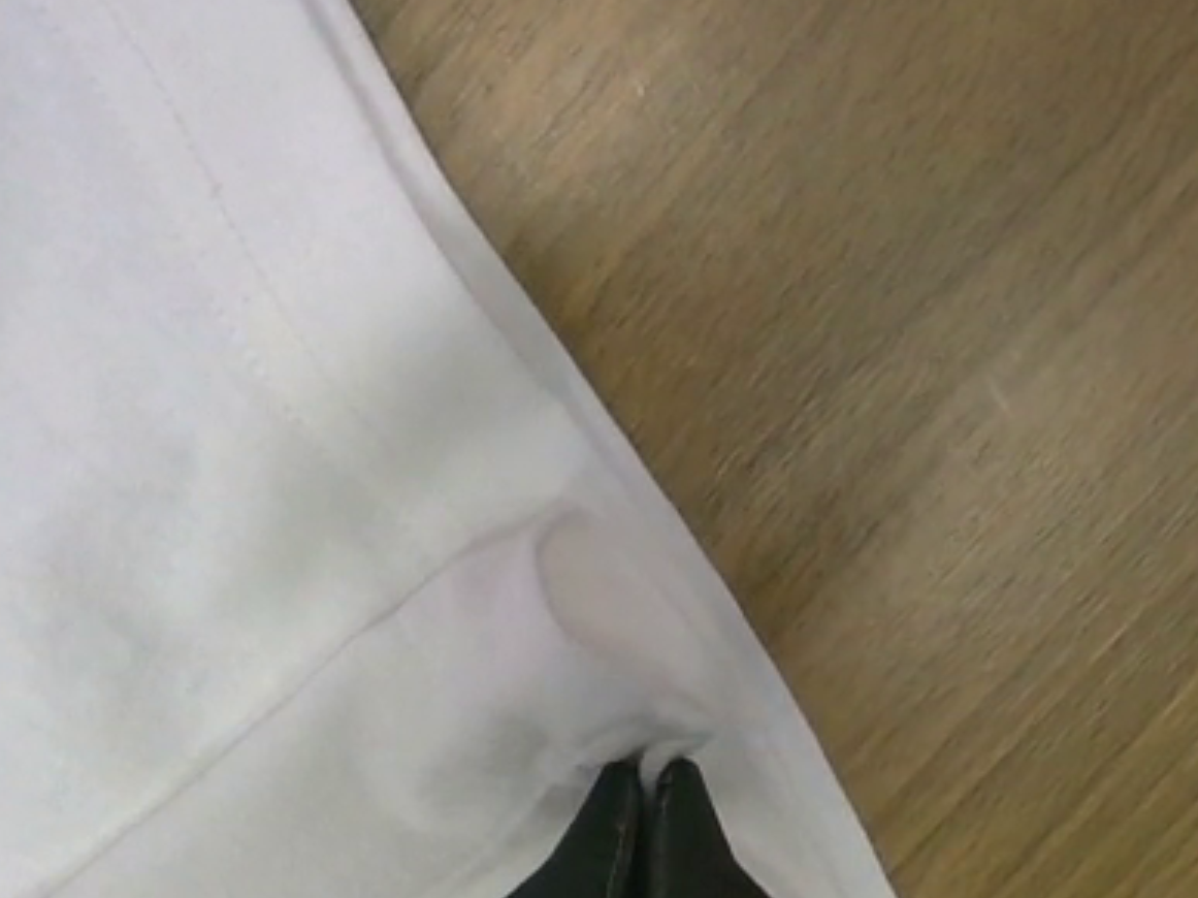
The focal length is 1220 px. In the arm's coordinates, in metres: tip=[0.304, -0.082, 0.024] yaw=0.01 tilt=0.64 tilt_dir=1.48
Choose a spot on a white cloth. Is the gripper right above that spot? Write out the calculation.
White cloth: at (202, 586)
Spot straight below the gripper: (649, 764)
Gap right in the picture ≈ -0.054 m
Gap up in the picture ≈ 0.026 m
Picture right, in the arm's axes = (cos(yaw), sin(yaw)) = (cos(0.01), sin(0.01)) = (1.000, 0.010)
Picture up, in the arm's axes = (-sin(yaw), cos(yaw)) = (-0.010, 1.000)
Move = gap right × picture right + gap up × picture up = -0.054 × (1.000, 0.010) + 0.026 × (-0.010, 1.000) = (-0.054, 0.025) m
Target = tip + move = (0.304, -0.082) + (-0.054, 0.025) = (0.250, -0.057) m
Distance to move = √((-0.054)² + 0.025²) = 0.060 m
Lined up (within 0.02 m)? 0.060 ≥ 0.02, so no
